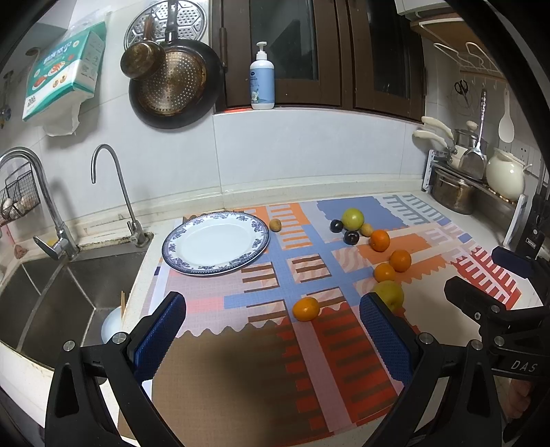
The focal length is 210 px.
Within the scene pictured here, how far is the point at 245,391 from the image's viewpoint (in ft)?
0.593

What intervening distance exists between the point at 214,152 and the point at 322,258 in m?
0.354

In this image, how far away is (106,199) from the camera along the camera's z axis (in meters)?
0.461

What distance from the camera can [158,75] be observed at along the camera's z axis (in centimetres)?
30.8

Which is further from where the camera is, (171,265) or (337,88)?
(337,88)

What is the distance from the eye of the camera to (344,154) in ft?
1.800

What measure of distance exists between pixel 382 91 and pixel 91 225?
1022 millimetres

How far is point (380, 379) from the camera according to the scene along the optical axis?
0.175 m

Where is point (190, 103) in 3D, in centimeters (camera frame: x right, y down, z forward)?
(-17.5, -28.0, 36.6)

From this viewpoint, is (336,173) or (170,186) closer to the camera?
(170,186)

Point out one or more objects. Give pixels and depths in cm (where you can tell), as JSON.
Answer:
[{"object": "green apple", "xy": [353, 218], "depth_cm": 41.4}, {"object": "patterned mat", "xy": [261, 275], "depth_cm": 33.7}, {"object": "soap bottle", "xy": [262, 83], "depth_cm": 41.2}, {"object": "steel sink", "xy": [52, 296]}, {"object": "blue-rimmed white plate", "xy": [216, 242], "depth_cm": 41.6}, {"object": "yellow-green apple", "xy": [390, 294], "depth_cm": 23.3}]

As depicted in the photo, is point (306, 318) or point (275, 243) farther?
point (275, 243)

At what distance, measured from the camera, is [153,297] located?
0.294 metres

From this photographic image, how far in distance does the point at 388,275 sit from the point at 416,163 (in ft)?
1.870

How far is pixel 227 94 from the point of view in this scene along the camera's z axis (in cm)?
46.0

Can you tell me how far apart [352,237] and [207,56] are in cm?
48.6

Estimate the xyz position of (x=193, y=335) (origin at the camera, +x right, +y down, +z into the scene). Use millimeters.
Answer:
(-104, 134, 242)

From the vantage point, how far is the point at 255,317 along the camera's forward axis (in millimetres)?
268
